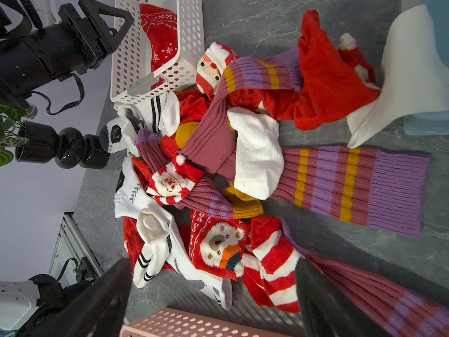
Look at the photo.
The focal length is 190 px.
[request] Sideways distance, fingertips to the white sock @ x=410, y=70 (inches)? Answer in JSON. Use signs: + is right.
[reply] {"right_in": 5.7}
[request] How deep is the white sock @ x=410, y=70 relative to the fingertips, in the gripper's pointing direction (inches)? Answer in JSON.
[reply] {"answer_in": 3.6}
